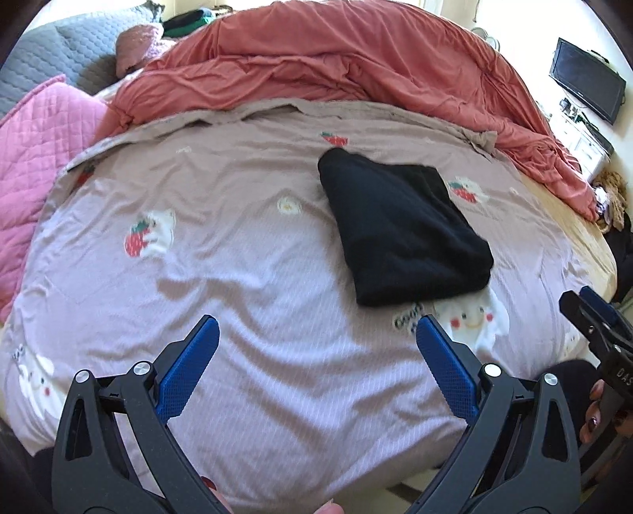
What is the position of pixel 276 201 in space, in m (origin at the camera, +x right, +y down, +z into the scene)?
(-0.057, -0.074, 0.346)

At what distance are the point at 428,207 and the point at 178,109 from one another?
1.937ft

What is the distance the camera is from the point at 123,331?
196mm

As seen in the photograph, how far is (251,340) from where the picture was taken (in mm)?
219

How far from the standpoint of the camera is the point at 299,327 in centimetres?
23.4

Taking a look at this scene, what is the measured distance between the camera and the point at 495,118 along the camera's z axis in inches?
22.32

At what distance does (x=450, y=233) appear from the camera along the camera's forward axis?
27.0 centimetres

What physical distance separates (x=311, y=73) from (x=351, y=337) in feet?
2.060

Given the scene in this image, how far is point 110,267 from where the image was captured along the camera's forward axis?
249 millimetres

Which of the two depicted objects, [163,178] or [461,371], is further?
[163,178]

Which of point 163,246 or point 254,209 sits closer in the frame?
point 163,246

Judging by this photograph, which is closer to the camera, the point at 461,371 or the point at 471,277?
the point at 461,371

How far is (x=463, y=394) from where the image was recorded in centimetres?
6.3

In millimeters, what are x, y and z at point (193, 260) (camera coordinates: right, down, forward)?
(-151, 10, 273)

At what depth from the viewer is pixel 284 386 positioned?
0.195 metres

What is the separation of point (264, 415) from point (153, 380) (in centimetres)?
15.4

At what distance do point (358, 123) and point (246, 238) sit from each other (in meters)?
0.417

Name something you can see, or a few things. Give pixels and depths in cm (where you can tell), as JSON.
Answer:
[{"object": "dark screen", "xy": [585, 91]}, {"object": "pink quilted pillow", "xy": [35, 150]}, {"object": "heaped red duvet", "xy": [336, 67], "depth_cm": 52.1}, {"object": "bed", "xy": [277, 395], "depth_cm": 18.9}, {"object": "folded black garment", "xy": [399, 233], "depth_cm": 26.0}]
